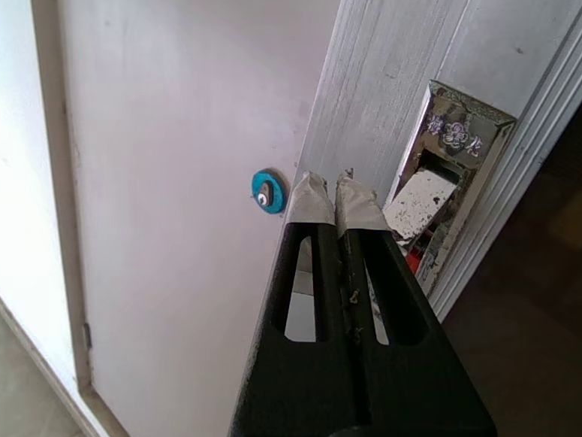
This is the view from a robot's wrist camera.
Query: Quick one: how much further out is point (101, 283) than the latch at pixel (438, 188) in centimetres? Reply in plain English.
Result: Just about 85.4 centimeters.
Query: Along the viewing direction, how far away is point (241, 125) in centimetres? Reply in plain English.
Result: 55.3 centimeters or so.
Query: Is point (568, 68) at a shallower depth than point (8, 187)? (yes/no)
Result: Yes.
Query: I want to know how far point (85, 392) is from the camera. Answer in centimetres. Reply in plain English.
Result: 126.2 centimeters from the camera.
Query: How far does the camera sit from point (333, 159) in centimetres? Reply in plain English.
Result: Looks like 19.9 centimeters.
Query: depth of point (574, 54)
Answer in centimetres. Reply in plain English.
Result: About 13.3 centimeters from the camera.
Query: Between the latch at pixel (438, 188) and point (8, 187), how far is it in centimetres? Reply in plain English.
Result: My estimate is 120.9 centimeters.
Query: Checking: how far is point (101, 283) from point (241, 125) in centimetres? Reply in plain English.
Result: They're about 61.9 centimeters apart.
